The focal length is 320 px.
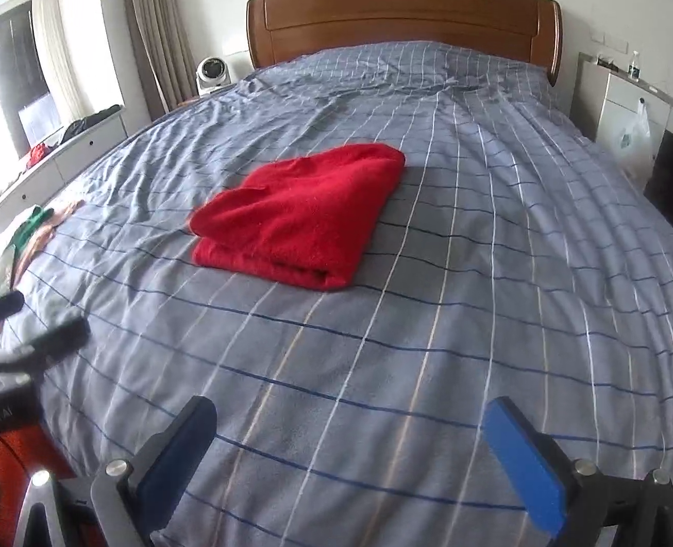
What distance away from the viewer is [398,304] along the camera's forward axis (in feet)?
0.822

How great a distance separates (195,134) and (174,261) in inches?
22.91

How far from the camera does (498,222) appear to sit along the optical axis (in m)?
0.329

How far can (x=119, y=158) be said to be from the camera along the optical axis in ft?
2.295

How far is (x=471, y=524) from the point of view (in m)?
0.132

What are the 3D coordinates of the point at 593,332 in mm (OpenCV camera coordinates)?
(222, 44, 205)

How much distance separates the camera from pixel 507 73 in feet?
3.486

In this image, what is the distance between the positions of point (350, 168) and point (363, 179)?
40mm

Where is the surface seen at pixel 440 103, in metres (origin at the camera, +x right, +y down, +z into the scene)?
(0.269, -0.463, 0.735)

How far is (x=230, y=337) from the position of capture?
0.239 meters

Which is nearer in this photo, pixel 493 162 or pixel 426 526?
pixel 426 526

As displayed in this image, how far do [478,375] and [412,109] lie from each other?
701mm

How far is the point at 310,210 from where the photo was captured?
29.1 cm

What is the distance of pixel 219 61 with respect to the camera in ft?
5.720

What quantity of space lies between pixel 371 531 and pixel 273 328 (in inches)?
6.41

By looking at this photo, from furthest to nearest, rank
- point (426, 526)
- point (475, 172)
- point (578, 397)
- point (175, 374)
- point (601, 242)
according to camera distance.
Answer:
point (475, 172)
point (601, 242)
point (175, 374)
point (578, 397)
point (426, 526)

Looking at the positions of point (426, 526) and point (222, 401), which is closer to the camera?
point (426, 526)

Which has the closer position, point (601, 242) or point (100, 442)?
point (100, 442)

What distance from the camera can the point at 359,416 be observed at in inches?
7.34

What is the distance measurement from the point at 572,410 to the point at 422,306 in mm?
145

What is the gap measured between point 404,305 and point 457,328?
0.046m

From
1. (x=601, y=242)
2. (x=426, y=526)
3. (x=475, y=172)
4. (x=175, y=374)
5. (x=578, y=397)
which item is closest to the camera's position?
(x=426, y=526)

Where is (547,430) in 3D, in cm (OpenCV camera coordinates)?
(14.0, 10.0, 15.7)
